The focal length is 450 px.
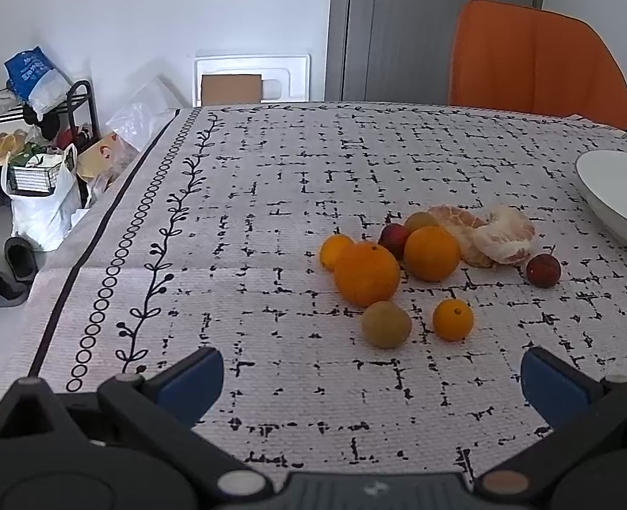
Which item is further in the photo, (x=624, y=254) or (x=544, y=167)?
(x=544, y=167)

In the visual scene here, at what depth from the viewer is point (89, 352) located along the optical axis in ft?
0.80

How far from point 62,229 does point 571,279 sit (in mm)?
1673

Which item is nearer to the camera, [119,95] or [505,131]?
[505,131]

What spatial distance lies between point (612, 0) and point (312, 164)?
1389 mm

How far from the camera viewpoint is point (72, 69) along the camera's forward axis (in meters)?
1.61

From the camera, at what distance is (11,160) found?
1.44 meters

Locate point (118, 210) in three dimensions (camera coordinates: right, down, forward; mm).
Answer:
(-170, -37, 365)

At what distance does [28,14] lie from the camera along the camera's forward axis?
4.707 ft

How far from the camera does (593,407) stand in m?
0.07

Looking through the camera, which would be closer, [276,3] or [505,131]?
[505,131]

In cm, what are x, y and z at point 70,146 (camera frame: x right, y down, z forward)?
(-91.9, -38.9, 147.5)

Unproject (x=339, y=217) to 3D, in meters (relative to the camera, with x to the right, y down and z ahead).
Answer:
(0.021, -0.030, 0.355)

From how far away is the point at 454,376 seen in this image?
0.775 feet

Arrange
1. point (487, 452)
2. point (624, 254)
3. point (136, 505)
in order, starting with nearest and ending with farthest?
1. point (136, 505)
2. point (487, 452)
3. point (624, 254)

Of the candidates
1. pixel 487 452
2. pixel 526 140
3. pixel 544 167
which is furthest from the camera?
pixel 526 140

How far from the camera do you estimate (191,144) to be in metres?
0.48

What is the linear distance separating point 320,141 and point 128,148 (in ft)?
4.37

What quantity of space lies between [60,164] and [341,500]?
1677mm

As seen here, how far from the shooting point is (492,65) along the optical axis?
30.35 inches

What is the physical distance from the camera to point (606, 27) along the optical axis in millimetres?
1139

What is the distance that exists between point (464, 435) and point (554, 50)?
3.029ft

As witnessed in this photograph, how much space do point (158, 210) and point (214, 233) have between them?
0.07 m
